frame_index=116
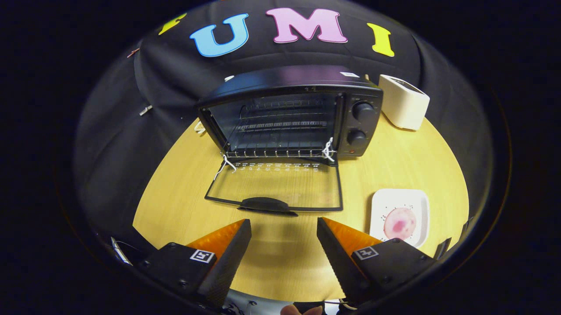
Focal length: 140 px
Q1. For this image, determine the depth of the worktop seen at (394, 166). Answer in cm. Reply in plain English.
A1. Around 26.9 cm.

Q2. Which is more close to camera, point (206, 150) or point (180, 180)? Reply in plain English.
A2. It's point (180, 180).

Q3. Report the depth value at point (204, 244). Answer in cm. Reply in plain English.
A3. 8.2 cm.

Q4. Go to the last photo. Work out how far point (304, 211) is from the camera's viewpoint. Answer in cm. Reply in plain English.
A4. Point (304, 211) sits about 22.9 cm away.

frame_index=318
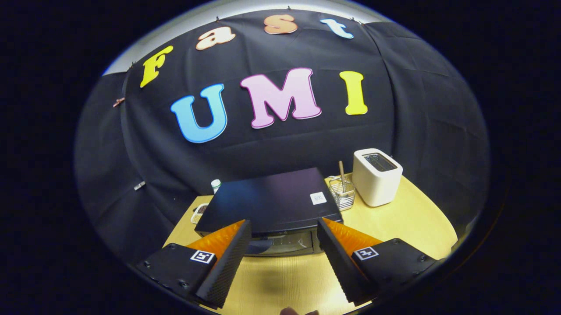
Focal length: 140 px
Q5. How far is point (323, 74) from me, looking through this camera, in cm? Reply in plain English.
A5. The depth is 63.6 cm.

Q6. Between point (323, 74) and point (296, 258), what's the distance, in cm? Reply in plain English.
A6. They're about 95.3 cm apart.

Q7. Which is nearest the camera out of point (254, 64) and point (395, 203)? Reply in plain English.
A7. Point (395, 203) is closer.

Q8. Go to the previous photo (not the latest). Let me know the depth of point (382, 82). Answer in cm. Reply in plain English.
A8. Roughly 35.1 cm.

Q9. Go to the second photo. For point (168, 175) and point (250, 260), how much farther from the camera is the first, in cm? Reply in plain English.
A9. Roughly 39.6 cm farther from the camera.

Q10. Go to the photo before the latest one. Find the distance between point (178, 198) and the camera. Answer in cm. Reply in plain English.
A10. Point (178, 198) sits about 32.0 cm away.

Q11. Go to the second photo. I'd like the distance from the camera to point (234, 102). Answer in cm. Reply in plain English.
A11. Somewhere near 66.8 cm.

